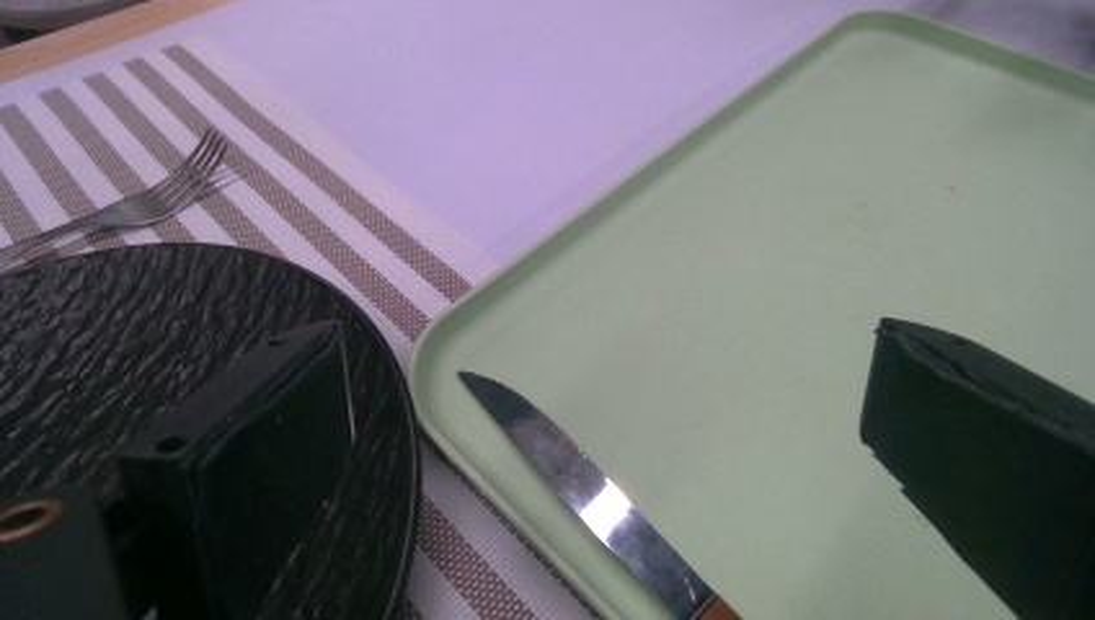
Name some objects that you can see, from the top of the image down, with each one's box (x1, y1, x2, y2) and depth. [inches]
- light green tray: [411, 13, 1095, 620], 8.5 in
- striped placemat: [0, 41, 591, 617], 10.4 in
- silver fork: [0, 129, 227, 271], 10.6 in
- black round plate: [0, 245, 421, 617], 7.7 in
- knife: [457, 372, 741, 620], 7.1 in

